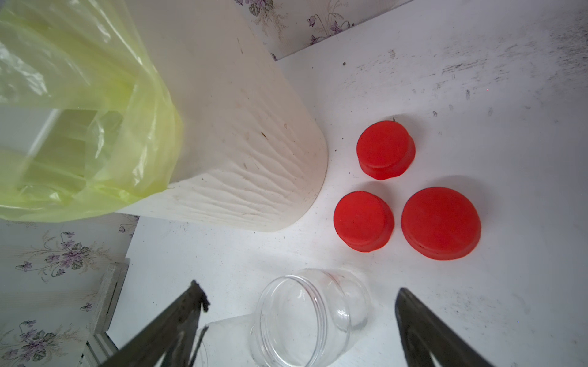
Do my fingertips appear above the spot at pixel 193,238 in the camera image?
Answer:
no
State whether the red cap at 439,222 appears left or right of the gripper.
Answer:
right
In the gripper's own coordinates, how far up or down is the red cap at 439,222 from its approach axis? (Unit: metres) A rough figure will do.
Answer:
down by 0.04 m
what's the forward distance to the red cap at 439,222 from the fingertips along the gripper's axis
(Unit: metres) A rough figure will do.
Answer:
0.11 m
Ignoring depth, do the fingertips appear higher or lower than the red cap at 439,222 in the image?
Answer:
lower
